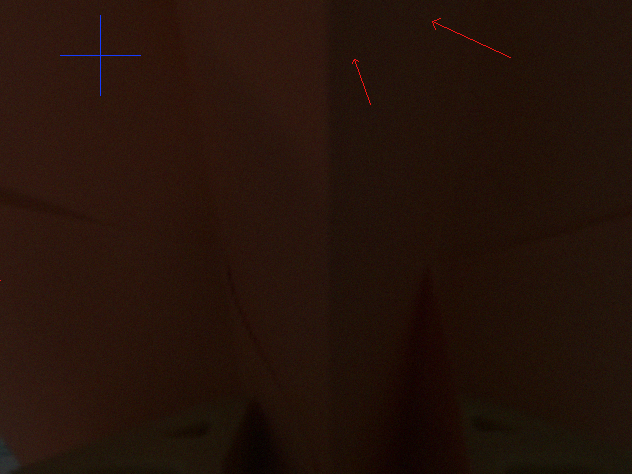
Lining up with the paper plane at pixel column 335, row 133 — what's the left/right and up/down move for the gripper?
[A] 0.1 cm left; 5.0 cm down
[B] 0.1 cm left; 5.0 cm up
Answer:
[B] 0.1 cm left; 5.0 cm up
